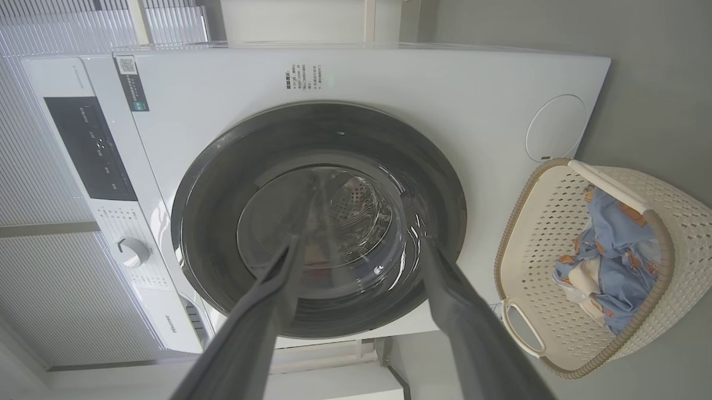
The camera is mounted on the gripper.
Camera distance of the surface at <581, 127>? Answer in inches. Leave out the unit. 18.0
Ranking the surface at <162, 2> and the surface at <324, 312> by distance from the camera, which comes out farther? surface at <162, 2>
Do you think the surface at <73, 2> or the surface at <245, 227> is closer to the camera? surface at <245, 227>
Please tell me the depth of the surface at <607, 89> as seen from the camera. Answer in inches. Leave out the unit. 17.1
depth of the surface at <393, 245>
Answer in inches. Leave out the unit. 21.0
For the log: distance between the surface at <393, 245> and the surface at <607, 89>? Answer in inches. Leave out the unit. 16.5
